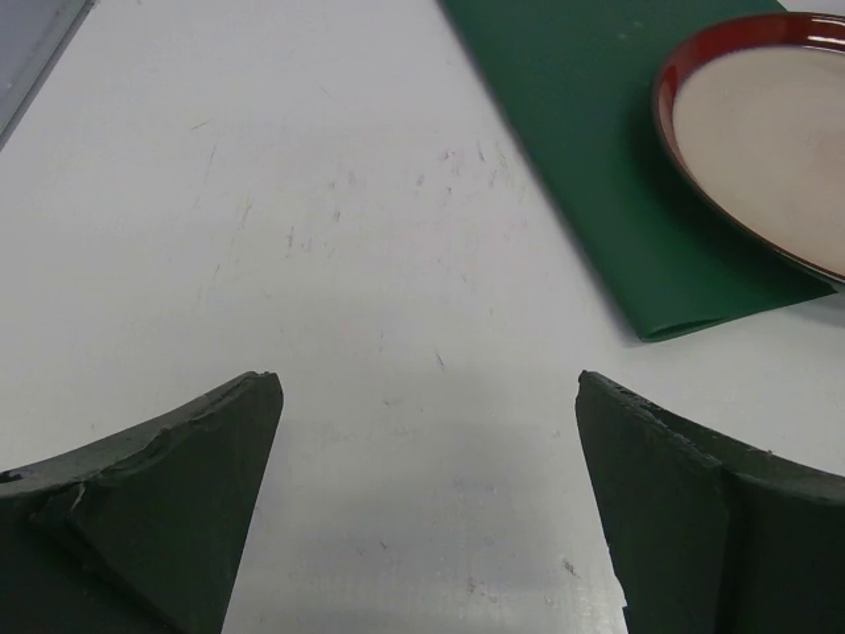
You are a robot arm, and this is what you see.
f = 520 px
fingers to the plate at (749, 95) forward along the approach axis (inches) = 8
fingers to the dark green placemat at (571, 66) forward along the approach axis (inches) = 9
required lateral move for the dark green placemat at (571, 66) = right
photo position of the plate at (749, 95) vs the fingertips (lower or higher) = higher
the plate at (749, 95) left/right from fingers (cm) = right by 18
